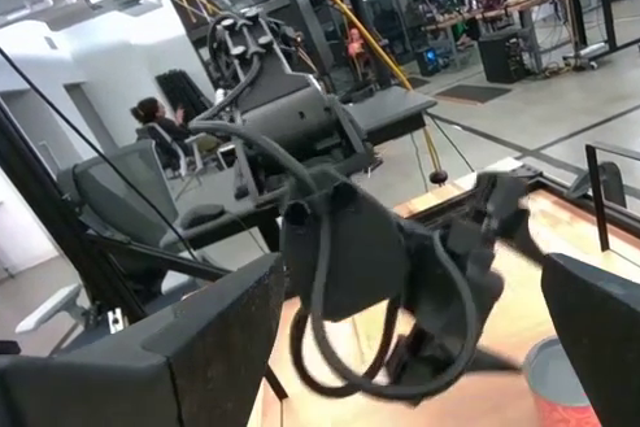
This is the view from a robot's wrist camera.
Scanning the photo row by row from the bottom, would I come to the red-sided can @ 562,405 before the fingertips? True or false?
true
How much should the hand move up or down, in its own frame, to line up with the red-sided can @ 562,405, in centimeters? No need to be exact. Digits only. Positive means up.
-17
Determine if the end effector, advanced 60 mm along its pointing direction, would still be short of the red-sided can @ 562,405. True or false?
true
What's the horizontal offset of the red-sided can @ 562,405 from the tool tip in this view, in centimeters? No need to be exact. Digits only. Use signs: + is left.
-11
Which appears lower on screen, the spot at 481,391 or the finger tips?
the spot at 481,391
